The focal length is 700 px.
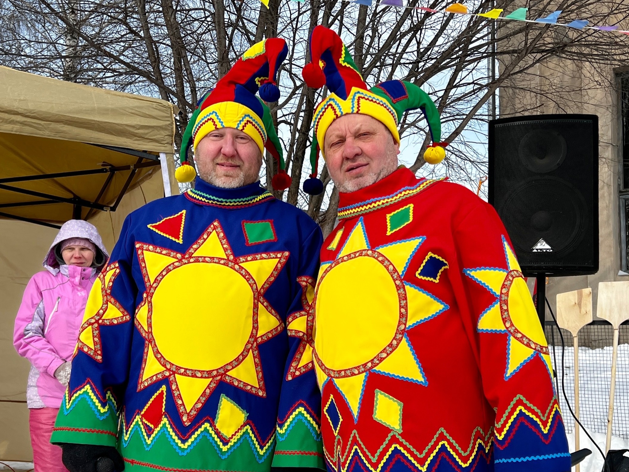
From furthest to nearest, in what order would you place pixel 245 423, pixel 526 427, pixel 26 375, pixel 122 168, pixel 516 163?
pixel 26 375, pixel 122 168, pixel 516 163, pixel 245 423, pixel 526 427

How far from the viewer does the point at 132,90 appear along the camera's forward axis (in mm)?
6840

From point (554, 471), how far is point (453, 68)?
16.5ft

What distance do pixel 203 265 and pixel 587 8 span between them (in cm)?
552

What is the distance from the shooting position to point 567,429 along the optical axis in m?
6.36

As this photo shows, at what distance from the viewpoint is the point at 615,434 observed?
19.7 feet

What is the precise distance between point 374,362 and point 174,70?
4755 mm

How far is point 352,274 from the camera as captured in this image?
6.10ft

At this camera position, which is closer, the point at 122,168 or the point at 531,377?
the point at 531,377

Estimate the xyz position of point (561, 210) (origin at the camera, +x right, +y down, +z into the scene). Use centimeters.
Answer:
(117, -12, 336)

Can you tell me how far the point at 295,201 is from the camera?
5837mm

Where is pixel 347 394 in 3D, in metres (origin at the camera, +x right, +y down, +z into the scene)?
(0.08, 0.40, 1.79)

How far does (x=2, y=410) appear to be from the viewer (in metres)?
5.71

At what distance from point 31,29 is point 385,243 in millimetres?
6737

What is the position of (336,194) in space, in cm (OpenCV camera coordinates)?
(19, -36, 598)

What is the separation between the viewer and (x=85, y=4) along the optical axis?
238 inches

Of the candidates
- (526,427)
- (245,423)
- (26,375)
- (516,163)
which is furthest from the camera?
(26,375)

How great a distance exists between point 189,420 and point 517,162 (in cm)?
226

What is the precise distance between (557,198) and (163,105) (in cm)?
206

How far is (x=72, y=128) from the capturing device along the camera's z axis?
3.47 m

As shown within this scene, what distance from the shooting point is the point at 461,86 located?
6.42 meters

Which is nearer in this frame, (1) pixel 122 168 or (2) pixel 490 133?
(2) pixel 490 133

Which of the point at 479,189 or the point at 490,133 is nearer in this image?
the point at 490,133
